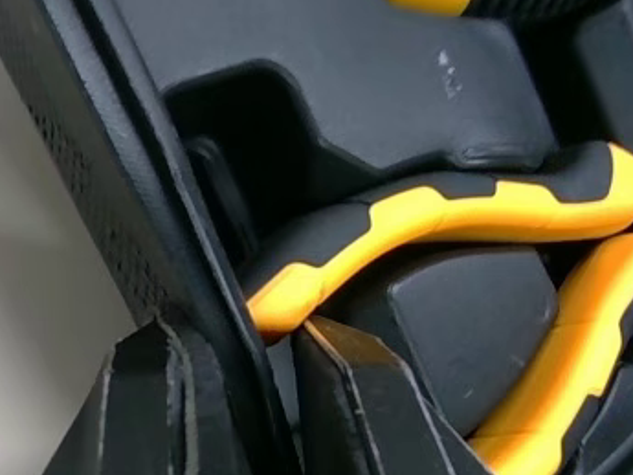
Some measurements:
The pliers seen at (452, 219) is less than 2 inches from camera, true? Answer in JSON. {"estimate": false}
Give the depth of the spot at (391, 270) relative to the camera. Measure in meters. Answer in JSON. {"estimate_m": 0.113}
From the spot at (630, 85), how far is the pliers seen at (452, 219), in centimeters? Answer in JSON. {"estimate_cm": 6.4}
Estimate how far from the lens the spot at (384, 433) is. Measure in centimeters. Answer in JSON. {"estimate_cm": 6.7}
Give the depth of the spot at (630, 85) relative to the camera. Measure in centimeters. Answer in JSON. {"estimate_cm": 15.7}
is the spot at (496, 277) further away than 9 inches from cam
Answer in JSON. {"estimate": false}
